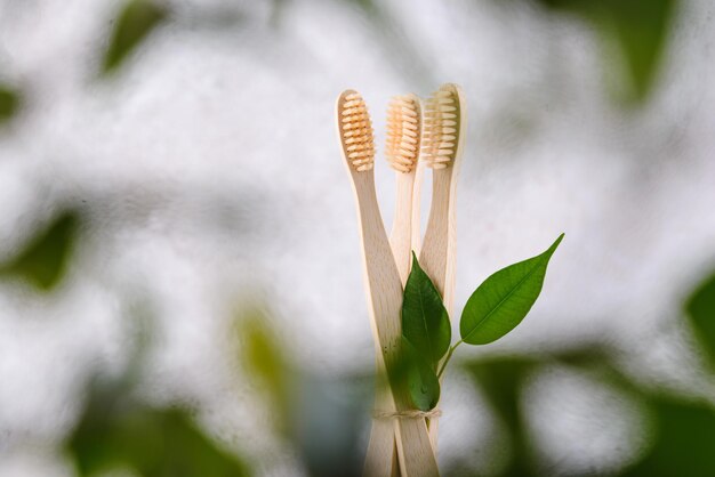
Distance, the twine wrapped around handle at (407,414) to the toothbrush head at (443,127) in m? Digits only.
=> 0.101
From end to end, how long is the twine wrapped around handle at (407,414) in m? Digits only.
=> 0.024
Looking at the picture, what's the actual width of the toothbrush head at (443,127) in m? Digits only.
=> 0.013
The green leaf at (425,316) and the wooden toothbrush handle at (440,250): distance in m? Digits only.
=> 0.026
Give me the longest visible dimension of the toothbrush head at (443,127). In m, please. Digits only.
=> 0.030
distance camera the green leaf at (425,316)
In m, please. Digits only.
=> 0.475
